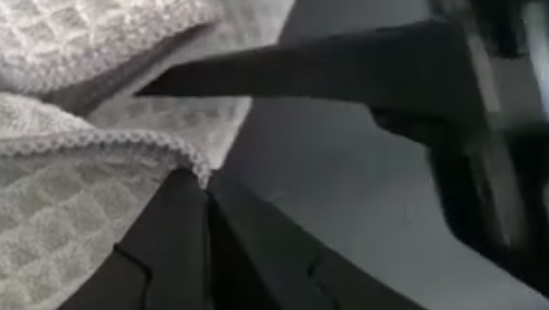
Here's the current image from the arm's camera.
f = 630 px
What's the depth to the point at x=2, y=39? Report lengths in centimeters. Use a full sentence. From the lens, the point at x=2, y=39 is about 11.2 cm away.
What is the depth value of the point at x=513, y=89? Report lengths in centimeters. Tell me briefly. The point at x=513, y=89 is at a depth of 15.6 cm.
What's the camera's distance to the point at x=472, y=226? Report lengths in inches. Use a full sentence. The distance from the camera to the point at x=472, y=226 is 7.2 in.
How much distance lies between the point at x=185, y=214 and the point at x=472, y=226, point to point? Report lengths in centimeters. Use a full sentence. The actual distance between the point at x=185, y=214 and the point at x=472, y=226 is close to 11.7 cm.
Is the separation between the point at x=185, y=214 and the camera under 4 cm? no
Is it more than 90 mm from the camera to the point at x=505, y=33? yes
